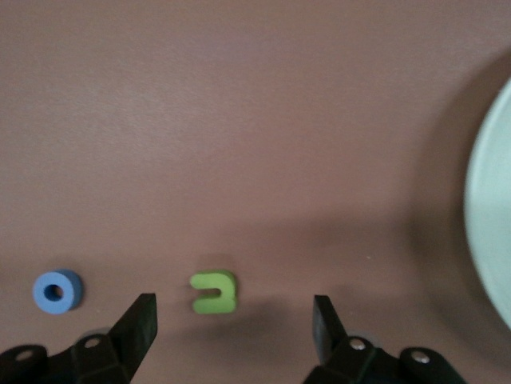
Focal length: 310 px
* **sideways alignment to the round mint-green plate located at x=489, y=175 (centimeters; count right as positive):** 13.0
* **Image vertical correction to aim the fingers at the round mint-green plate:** up
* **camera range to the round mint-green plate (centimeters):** 15.7
